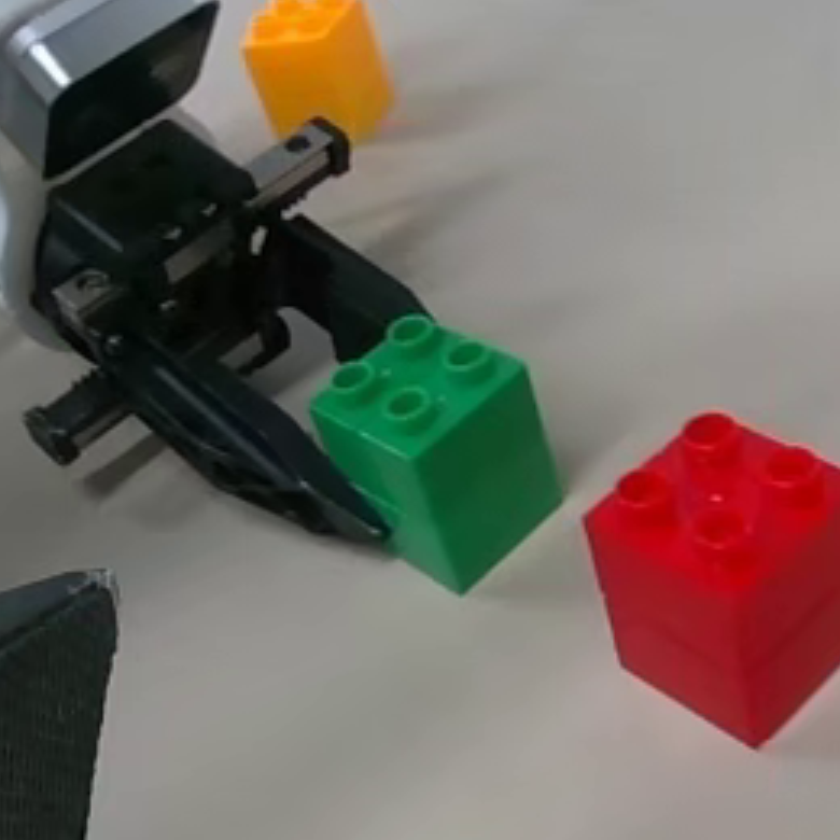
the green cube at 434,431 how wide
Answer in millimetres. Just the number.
37
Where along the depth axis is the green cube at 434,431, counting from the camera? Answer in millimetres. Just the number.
228
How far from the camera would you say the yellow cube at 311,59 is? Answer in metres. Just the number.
0.377
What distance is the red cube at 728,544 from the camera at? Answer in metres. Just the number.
0.179
